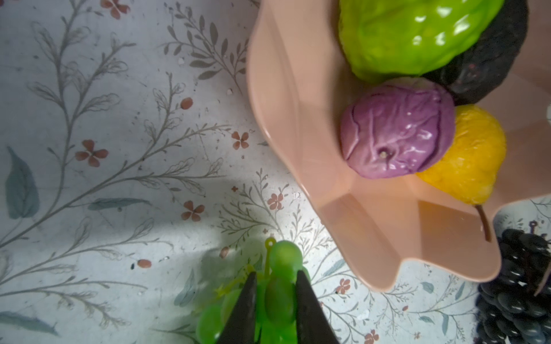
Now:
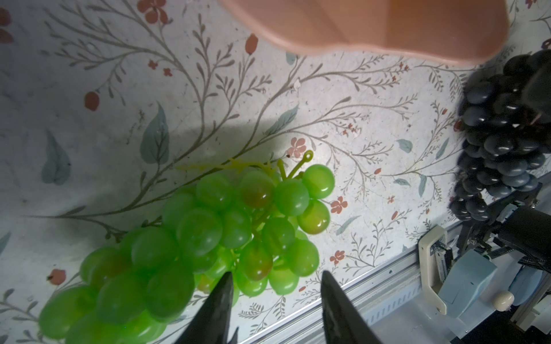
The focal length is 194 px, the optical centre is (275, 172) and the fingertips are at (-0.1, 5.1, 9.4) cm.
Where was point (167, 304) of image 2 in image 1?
out of view
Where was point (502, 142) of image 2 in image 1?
[514, 302]
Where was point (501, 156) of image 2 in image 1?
[516, 314]
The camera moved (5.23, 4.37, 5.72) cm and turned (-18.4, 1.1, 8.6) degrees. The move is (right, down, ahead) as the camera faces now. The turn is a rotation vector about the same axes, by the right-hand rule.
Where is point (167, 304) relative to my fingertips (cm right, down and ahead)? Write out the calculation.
In image 1: out of view, so can't triangulate
Depth ≈ 7.5 cm
Right of the camera ≈ -4.2 cm
Down from the camera ≈ 4.8 cm
Offset = (right, down, depth) − fingertips = (-4.2, 4.8, 7.5) − (-0.1, 5.1, 9.4) = (-4.1, -0.3, -1.9) cm
Would closing now pinch that exact spot? maybe
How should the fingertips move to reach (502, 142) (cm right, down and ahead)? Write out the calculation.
In image 1: (514, 302)
Lens distortion: small, but non-square pixels can throw off triangulation
Depth ≈ 17.2 cm
Right of the camera ≈ 20.2 cm
Down from the camera ≈ -2.5 cm
Offset = (right, down, depth) − fingertips = (20.2, -2.5, 17.2) − (-0.1, 5.1, 9.4) = (20.3, -7.6, 7.8) cm
Would closing now pinch that exact spot? no
